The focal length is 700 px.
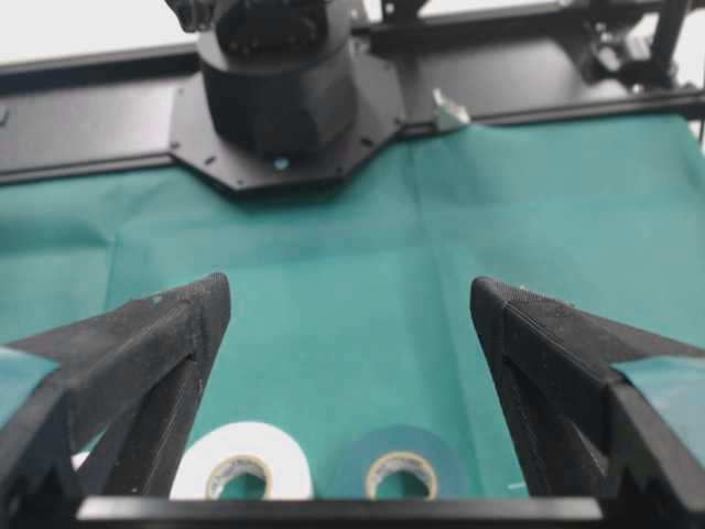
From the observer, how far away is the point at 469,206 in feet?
1.802

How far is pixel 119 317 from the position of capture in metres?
0.125

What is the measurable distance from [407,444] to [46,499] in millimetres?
322

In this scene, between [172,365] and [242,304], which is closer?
[172,365]

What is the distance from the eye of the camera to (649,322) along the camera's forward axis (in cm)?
46.6

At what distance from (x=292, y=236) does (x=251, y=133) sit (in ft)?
0.318

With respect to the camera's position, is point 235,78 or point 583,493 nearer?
point 583,493

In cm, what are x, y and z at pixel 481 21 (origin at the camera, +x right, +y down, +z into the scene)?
(14.2, -24.1, 70.8)

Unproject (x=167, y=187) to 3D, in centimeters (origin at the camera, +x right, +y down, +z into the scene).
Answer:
(-14.6, -6.0, 58.9)

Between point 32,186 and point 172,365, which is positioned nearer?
point 172,365

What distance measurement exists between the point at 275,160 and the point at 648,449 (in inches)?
20.04

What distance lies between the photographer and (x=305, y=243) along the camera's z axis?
53.5 centimetres

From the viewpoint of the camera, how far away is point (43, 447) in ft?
0.292

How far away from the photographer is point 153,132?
0.651m

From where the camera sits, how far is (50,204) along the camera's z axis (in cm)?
58.6

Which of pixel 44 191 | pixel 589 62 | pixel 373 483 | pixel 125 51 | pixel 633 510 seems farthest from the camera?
pixel 125 51

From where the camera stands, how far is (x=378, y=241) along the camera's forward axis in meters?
0.529

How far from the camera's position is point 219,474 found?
395 millimetres

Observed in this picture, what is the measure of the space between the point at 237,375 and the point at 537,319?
0.357 metres

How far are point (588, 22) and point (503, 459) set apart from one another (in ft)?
1.630

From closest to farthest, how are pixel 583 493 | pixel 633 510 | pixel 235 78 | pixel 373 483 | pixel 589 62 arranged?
pixel 633 510
pixel 583 493
pixel 373 483
pixel 235 78
pixel 589 62

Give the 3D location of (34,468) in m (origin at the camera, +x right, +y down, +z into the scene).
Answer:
(-0.039, 0.027, 0.089)

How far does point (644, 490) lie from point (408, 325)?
0.388 m
